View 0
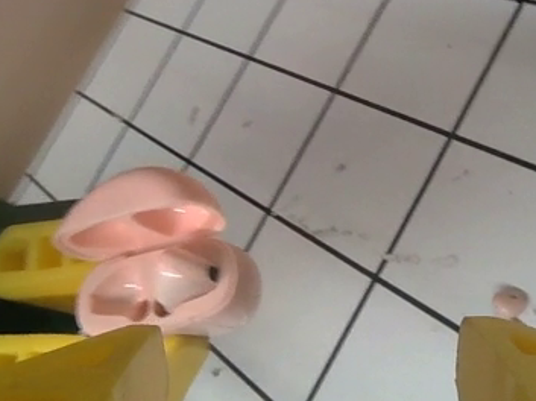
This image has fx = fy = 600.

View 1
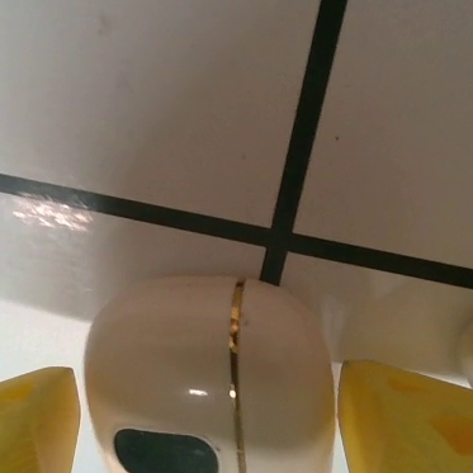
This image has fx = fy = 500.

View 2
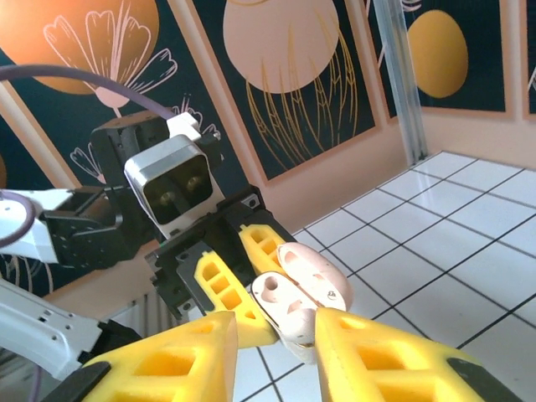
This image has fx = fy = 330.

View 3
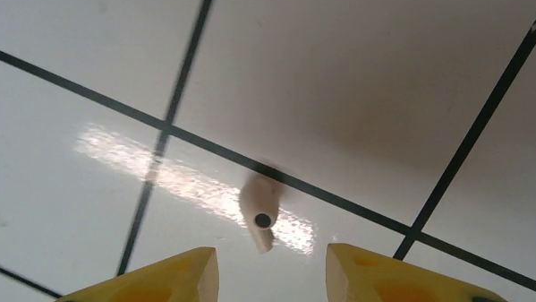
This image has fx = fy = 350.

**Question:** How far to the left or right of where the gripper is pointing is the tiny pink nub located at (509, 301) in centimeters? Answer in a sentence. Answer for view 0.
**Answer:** The side-to-side move that centers the gripper on the tiny pink nub located at (509, 301) is 11.1 centimetres to the right.

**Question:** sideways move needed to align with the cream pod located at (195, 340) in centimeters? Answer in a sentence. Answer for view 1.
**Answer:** The horizontal offset in the image from the tool tip to the cream pod located at (195, 340) is 0.2 centimetres to the left.

